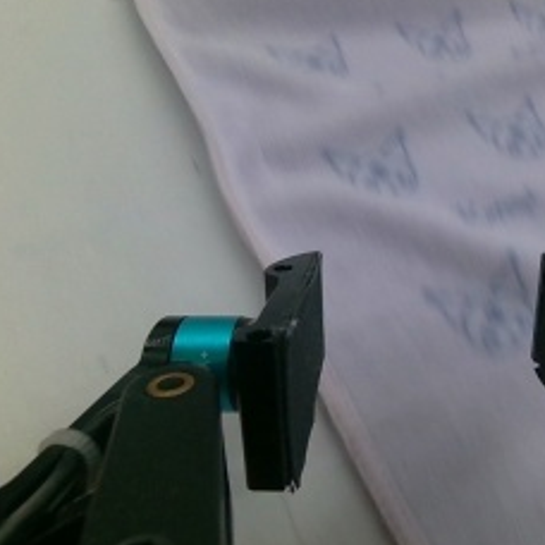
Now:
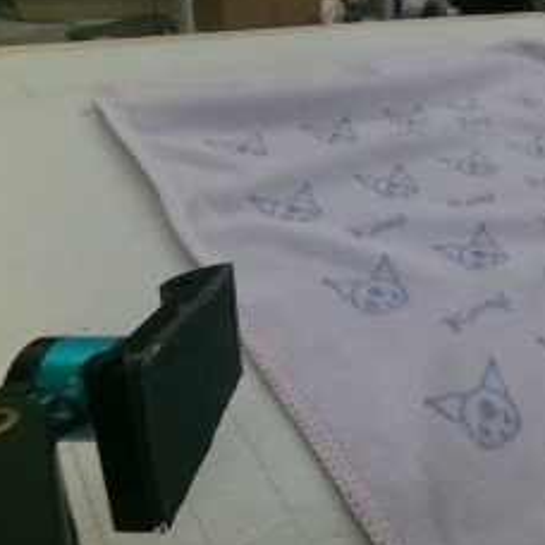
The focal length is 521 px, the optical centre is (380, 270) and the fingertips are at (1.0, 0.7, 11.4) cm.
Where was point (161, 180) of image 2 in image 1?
[206, 115]
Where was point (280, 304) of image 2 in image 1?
[367, 336]
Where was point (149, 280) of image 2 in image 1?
[188, 280]
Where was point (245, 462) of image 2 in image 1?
out of view
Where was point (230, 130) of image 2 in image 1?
[299, 29]
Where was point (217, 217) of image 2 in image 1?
[277, 180]
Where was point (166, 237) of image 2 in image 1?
[211, 210]
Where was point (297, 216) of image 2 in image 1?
[385, 183]
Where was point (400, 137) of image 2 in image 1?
[533, 53]
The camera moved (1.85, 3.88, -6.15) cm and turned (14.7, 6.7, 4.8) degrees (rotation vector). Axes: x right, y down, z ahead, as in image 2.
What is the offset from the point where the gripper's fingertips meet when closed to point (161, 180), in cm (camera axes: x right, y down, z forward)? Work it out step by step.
In image 1: (206, 115)
Lens distortion: small
Without the rotation = (206, 115) rotated by (-14.7, -6.7, -4.8) degrees = (136, 267)
Parallax in y = 267 - 180 = 87 px
Pixels from centre = 267 - 270 = -3 px
Depth = (focal length * move down - pixels from centre * move ahead) / parallax = (521 * 3.88 - (-3) * (-6.15)) / 87 = (2021.48 - 18.45) / 87 = 2003.03 / 87 = 23.0 cm
Right of the camera = (x - centre x) * depth / focal length = (161 - 380) * 23.0 / 521 = -9.7 cm
Down from the camera = (y - centre y) * depth / focal length = (180 - 270) * 23.0 / 521 = -4.0 cm
From the fingertips = (right, down, depth) - fingertips = (-9.7, -4.0, 23.0) - (1.0, 0.7, 11.4) = (-10.7, -4.7, 11.6) cm
Is that point where the fingertips would close? no
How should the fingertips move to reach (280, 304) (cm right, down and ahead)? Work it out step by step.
In image 1: (367, 336)
Lens distortion: small
Without the rotation = (367, 336) rotated by (-14.7, -6.7, -4.8) degrees = (314, 485)
Parallax in y = 485 - 304 = 181 px
Pixels from centre = 485 - 270 = 215 px
Depth = (focal length * move down - pixels from centre * move ahead) / parallax = (521 * 3.88 - 215 * (-6.15)) / 181 = (2021.48 - (-1322.25)) / 181 = 3343.73 / 181 = 18.5 cm
Right of the camera = (x - centre x) * depth / focal length = (280 - 380) * 18.5 / 521 = -3.6 cm
Down from the camera = (y - centre y) * depth / focal length = (304 - 270) * 18.5 / 521 = 1.2 cm
From the fingertips = (right, down, depth) - fingertips = (-3.6, 1.2, 18.5) - (1.0, 0.7, 11.4) = (-4.6, 0.5, 7.1) cm
Is that point where the fingertips would close? no
